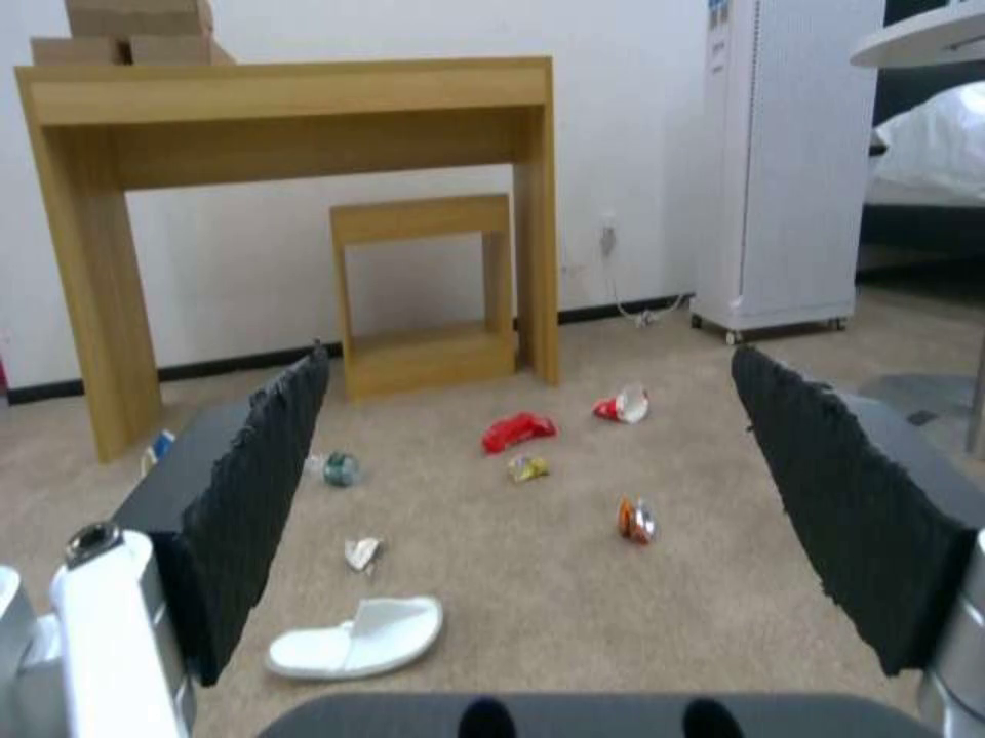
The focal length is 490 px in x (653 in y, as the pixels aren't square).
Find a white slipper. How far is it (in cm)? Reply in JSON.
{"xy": [391, 631], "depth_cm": 74.9}
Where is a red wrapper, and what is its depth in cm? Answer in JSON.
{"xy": [524, 426], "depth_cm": 131.4}
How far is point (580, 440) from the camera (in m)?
1.31
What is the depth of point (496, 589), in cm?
86.2
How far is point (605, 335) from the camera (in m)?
2.11
